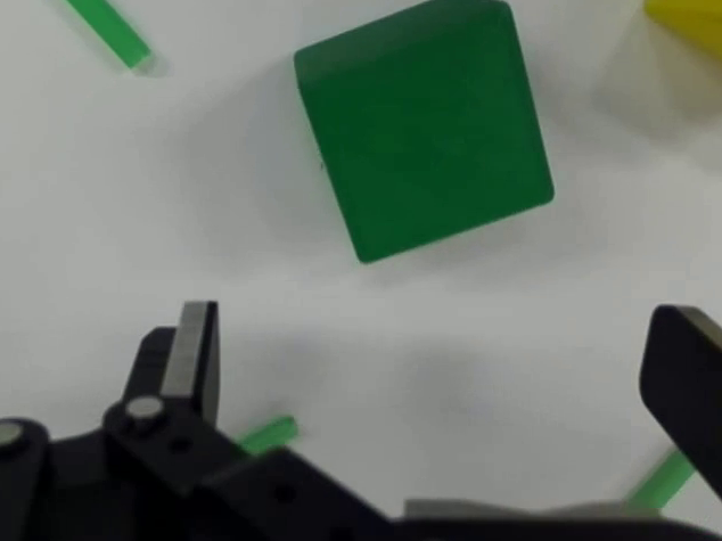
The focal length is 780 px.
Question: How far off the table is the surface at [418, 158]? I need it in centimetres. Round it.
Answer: 5

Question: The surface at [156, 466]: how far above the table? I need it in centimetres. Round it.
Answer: 15

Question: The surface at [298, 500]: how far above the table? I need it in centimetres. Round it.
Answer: 16

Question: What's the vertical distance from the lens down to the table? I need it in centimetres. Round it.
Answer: 23

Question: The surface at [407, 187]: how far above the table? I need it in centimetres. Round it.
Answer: 5

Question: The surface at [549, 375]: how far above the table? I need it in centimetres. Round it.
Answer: 0

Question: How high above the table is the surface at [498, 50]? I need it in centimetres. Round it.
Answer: 6

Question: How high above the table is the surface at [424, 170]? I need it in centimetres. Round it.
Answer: 5

